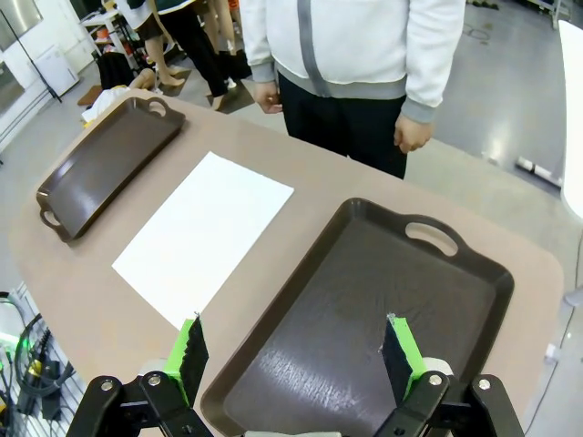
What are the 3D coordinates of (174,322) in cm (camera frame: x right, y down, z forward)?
(-18.5, 14.6, 47.0)

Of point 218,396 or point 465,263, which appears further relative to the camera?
point 465,263

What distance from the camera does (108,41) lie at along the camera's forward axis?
245.0cm

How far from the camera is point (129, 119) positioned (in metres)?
0.77

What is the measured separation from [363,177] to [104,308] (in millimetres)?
510

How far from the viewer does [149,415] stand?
0.09 m

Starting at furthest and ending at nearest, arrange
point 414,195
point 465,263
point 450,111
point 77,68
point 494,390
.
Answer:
point 77,68 > point 450,111 > point 414,195 > point 465,263 > point 494,390

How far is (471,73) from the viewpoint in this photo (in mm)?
1993

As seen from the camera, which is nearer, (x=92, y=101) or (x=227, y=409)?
(x=227, y=409)

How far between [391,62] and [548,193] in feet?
4.92

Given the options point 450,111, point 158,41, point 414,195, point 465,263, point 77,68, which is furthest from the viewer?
point 77,68

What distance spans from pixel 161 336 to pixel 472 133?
191.7 cm

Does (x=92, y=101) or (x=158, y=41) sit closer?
(x=158, y=41)

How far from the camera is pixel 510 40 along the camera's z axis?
7.208ft

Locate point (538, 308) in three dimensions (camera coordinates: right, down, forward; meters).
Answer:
(0.364, 0.119, 0.383)

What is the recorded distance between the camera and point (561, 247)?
126.2 cm

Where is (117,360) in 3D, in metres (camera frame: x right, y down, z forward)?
(-0.287, 0.215, 0.448)

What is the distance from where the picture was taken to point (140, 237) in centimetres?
56.6

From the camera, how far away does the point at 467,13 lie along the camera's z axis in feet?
8.20

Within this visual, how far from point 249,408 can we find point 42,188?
2.473 feet

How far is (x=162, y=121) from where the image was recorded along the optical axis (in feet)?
2.41

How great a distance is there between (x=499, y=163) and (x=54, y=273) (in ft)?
6.53

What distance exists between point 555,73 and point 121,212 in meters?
3.17
